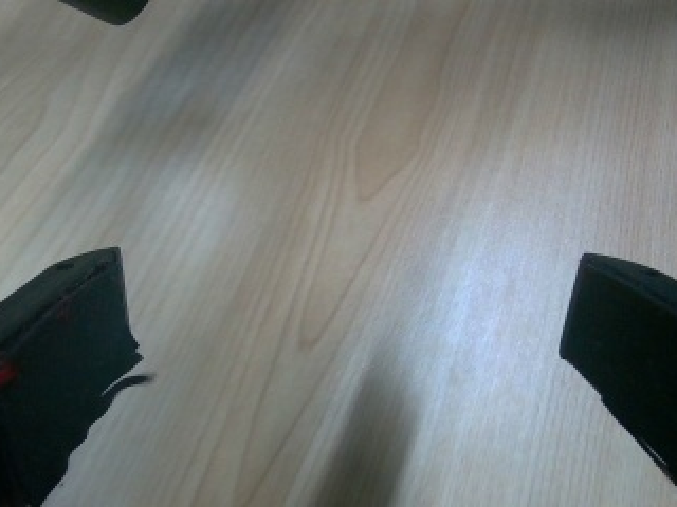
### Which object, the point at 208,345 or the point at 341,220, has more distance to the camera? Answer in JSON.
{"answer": "point at 341,220"}

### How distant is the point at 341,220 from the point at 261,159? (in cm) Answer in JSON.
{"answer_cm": 3.9}

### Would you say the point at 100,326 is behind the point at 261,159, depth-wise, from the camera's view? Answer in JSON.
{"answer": false}

